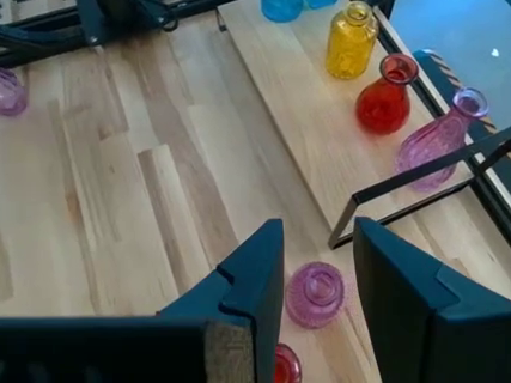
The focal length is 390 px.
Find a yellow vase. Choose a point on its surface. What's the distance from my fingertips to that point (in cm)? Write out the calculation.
Where the fingertips would meet: pixel (321, 233), depth: about 10.9 cm
Yellow vase: pixel (353, 34), depth: about 48.4 cm
Forward = object depth - fingertip depth = 48.4 - 10.9 = 37.5 cm
Right of the fingertips: about 7.6 cm
Down from the fingertips: about -18.5 cm
Straight-line distance = sqrt(forward^2 + right^2 + down^2) = sqrt(37.5^2 + 7.6^2 + (-18.5)^2) = 42.5 cm
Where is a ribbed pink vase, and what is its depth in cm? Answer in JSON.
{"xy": [316, 285], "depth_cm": 36.2}
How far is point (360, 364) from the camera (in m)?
0.44
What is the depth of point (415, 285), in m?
0.07
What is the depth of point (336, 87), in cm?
54.1
